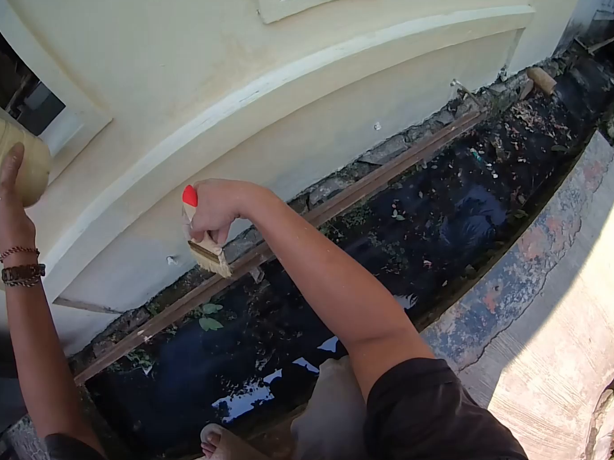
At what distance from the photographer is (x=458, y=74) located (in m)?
0.68

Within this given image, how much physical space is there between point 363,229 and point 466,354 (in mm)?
564

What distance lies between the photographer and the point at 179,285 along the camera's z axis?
78.2cm

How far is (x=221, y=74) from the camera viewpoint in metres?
0.35

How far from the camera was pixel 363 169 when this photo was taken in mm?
811

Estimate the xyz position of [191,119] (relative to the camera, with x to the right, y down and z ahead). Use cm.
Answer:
(-17.7, -16.7, 36.8)

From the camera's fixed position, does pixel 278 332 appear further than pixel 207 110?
Yes

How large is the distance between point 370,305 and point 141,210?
16.12 inches

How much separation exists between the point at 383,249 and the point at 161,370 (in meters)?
0.99

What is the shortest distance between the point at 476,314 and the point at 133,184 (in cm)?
77.0

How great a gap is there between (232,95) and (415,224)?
0.78m

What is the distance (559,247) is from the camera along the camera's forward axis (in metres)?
0.56

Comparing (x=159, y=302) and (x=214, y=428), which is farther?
(x=159, y=302)

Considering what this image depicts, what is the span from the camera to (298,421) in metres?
0.28

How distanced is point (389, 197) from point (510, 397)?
79.6cm

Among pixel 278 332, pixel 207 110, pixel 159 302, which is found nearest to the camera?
pixel 207 110

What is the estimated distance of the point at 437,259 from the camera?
0.90 m

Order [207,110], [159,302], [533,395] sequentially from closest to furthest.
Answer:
[207,110], [533,395], [159,302]

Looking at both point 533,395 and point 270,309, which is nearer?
point 533,395

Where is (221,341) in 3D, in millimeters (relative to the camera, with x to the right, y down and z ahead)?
(-313, 405, 910)

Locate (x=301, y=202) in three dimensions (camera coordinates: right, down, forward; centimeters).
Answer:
(-1.7, -8.1, 80.3)

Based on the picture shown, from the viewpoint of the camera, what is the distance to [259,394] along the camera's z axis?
0.83m

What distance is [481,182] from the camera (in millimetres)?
952
